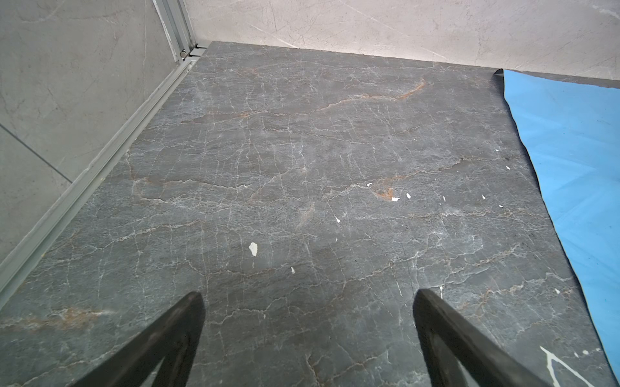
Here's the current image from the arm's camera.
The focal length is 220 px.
Q1. Is the point at column 378, row 27 less than 200 mm out from the lens? Write 1 for yes and 0 for no.
A1. 0

Q2. What depth does the camera see the point at column 111, row 352 at? Reply in plain English.
A2. The camera is 128 mm from the point at column 111, row 352.

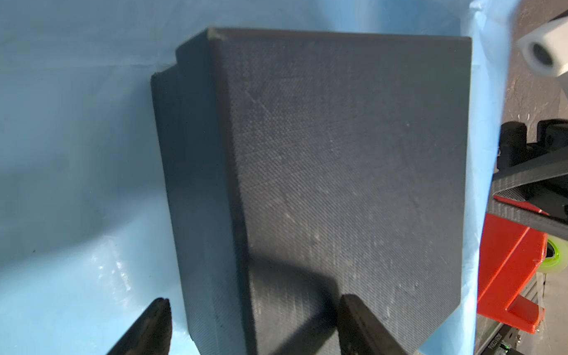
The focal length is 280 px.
Q3. Is the point at column 152, row 33 less than 50 mm out from the lens? Write 1 for yes and 0 for no.
A3. 0

Q4. What depth does the camera see the point at column 299, row 315 at? Reply in plain English.
A4. The camera is 85 mm from the point at column 299, row 315.

